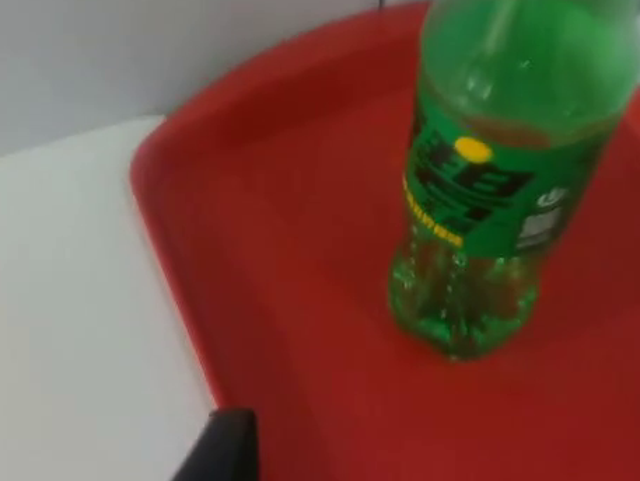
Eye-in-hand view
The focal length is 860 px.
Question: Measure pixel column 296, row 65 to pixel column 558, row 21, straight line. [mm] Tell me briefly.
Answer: The distance separating pixel column 296, row 65 and pixel column 558, row 21 is roughly 218 mm.

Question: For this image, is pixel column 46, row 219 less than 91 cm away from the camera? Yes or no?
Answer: yes

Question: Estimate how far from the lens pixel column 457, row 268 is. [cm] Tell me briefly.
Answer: Pixel column 457, row 268 lies at roughly 31.3 cm from the camera.

